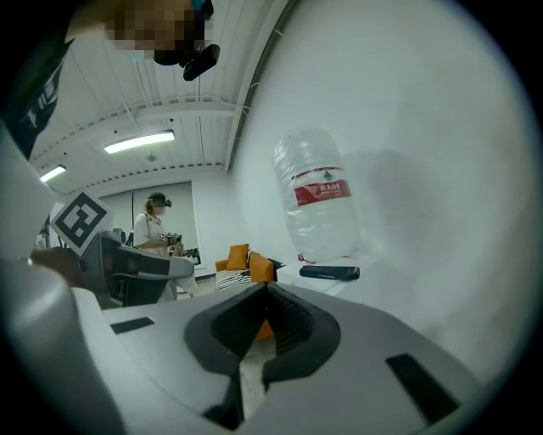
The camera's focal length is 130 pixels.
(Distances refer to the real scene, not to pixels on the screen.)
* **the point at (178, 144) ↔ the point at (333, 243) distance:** 3.00m
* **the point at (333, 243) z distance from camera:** 0.36m
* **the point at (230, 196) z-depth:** 3.14m
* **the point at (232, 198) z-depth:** 3.16m
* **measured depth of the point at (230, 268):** 2.01m
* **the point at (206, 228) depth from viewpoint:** 2.84m
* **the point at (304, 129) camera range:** 0.39m
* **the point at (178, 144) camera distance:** 2.00m
